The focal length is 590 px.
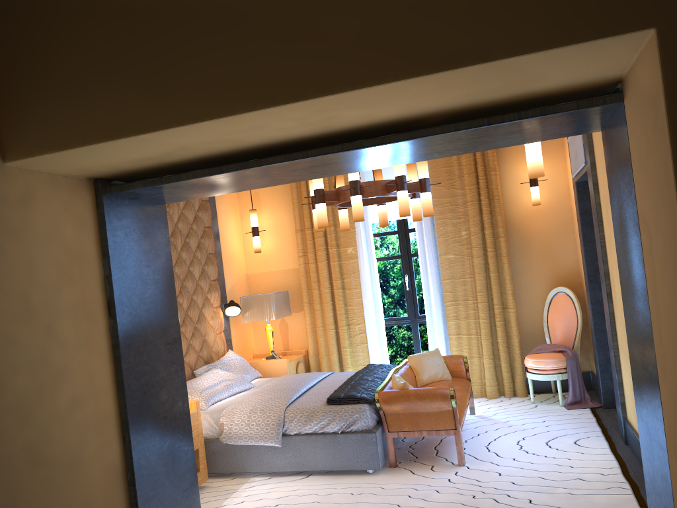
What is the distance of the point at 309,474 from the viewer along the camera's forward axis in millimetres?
4659

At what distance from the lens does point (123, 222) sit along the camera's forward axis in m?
3.13

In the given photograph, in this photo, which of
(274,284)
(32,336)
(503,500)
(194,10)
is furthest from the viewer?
(274,284)

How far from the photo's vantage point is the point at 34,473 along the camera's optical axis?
2.43m

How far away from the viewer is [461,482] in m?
4.12

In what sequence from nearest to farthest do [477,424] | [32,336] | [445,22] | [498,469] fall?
[445,22] → [32,336] → [498,469] → [477,424]

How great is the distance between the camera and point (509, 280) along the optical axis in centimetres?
633

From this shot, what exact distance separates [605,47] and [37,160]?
224 centimetres

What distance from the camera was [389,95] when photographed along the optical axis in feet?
7.05

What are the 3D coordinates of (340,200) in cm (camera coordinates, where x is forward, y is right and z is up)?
(483, 2, 54)

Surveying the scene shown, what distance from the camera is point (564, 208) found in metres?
6.35

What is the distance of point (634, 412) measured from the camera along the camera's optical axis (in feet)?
13.7

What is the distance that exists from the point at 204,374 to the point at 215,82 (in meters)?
4.02

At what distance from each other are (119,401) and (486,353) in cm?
438

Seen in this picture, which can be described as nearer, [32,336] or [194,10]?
[194,10]

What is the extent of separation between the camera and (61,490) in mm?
2553

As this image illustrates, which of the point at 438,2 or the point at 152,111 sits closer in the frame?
the point at 438,2

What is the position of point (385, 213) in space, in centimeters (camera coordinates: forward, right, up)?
(543, 43, 48)

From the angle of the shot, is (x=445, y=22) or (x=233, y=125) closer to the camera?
(x=445, y=22)

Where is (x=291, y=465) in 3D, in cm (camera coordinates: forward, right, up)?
(465, -37, -158)

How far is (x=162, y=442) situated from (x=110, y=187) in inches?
55.4

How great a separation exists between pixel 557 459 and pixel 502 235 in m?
2.67

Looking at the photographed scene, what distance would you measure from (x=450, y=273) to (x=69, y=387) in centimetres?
464
